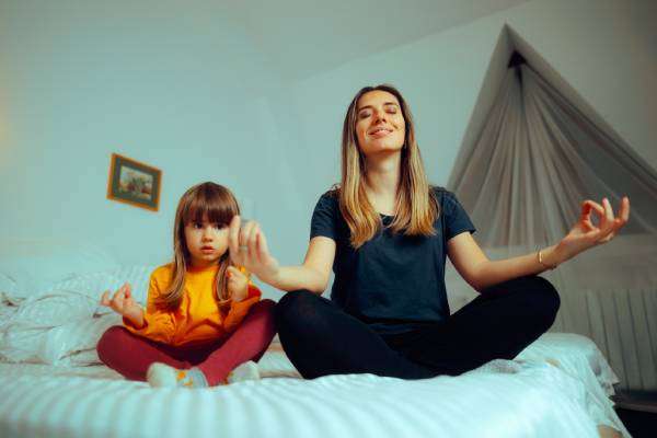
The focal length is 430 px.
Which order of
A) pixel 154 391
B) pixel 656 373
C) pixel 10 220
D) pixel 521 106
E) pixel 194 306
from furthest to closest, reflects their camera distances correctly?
pixel 521 106, pixel 656 373, pixel 10 220, pixel 194 306, pixel 154 391

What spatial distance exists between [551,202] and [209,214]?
1.91m

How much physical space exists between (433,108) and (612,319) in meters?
1.47

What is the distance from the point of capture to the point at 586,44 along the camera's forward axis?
2.06 meters

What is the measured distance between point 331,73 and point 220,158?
0.90m

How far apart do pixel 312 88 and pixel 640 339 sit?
2.35 metres

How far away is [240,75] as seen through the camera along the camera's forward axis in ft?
9.21

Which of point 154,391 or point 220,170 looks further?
point 220,170

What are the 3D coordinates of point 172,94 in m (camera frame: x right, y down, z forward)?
(-0.89, -0.71, 2.44)

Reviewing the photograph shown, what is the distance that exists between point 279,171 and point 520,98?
1.64m

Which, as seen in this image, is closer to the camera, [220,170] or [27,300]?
[27,300]

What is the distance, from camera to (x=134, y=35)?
2.23 metres

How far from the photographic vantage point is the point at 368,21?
95.6 inches

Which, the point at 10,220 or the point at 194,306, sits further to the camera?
the point at 10,220

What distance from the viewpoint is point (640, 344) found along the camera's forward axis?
2131 millimetres

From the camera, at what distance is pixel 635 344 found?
2.14 meters

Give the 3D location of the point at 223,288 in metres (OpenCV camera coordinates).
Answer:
(-0.28, 0.19, 1.16)

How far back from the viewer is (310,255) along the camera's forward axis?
3.42 ft

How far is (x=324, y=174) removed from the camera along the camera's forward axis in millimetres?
3098

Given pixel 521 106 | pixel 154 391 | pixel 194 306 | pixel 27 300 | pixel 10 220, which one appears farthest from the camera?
pixel 521 106

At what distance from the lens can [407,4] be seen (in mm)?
2303

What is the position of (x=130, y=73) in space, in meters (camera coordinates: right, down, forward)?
(-1.02, -0.75, 2.22)

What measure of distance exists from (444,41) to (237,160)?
1.44m
